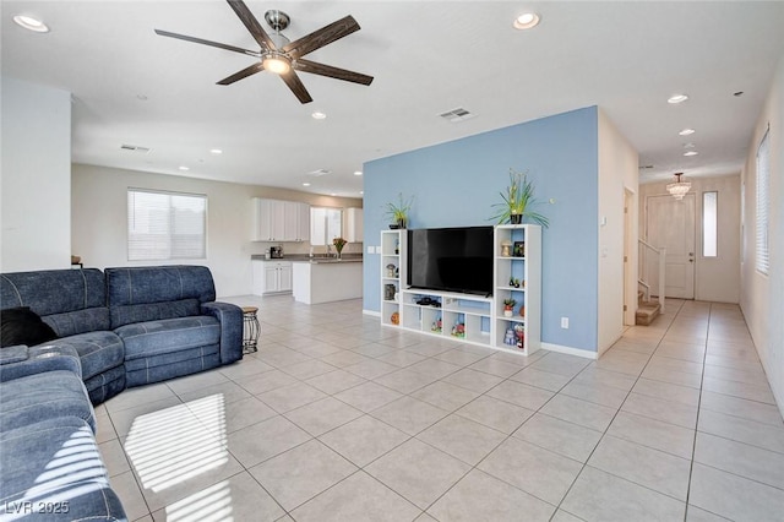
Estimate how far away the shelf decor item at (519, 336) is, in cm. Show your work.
Edge pixels: (519, 323), (519, 348)
True size ≈ 30.3 cm
Size in pixels = 348 - 323 = 25 px
Focal length ≈ 360 px
Distance from the camera = focal length × true size / size in pixels = 360 × 30.3 / 25 = 436.3 cm
